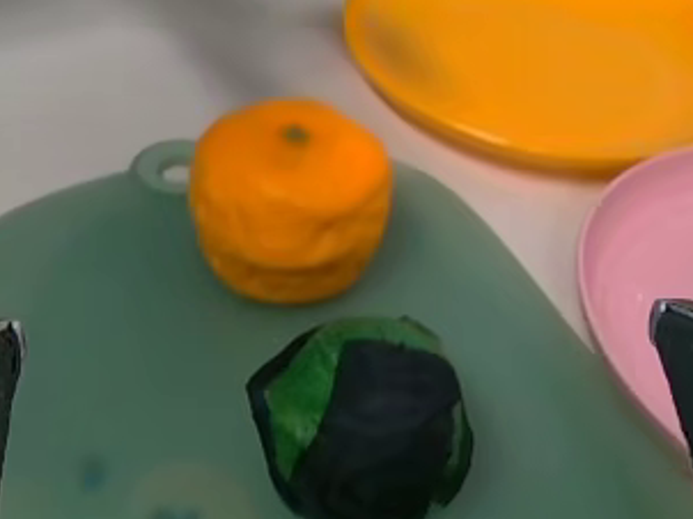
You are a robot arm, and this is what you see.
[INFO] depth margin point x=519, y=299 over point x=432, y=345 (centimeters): 9.8
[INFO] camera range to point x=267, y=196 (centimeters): 27.6
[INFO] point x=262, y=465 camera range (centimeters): 26.8
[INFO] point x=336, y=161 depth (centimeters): 28.6
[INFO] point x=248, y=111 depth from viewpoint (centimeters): 29.9
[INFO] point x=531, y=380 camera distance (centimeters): 30.5
